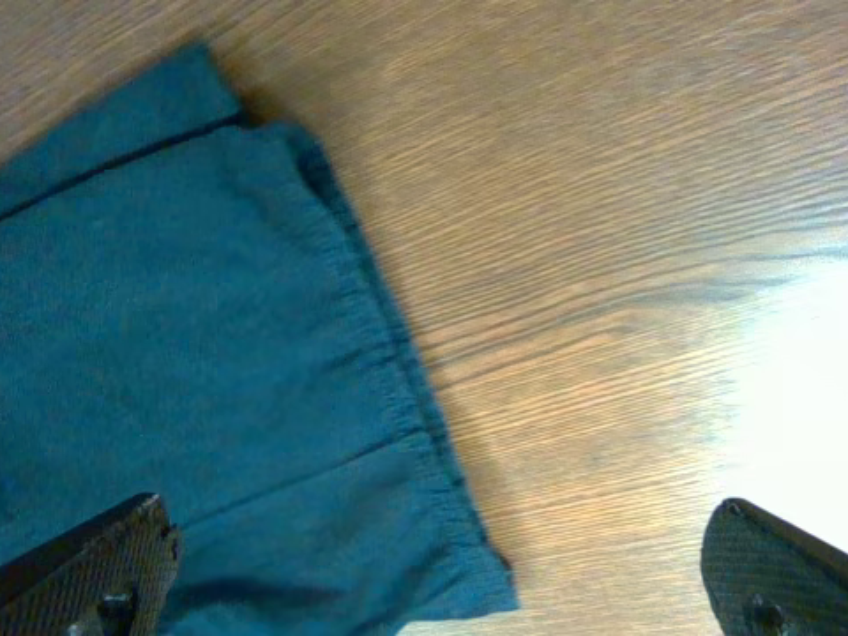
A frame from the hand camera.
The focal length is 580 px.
[INFO] forward TCP travel left to the navy garment at [143, 334]: 0.196 meters.
[INFO] the navy garment at [143, 334] lateral offset from jaws: 0.156 meters to the left.
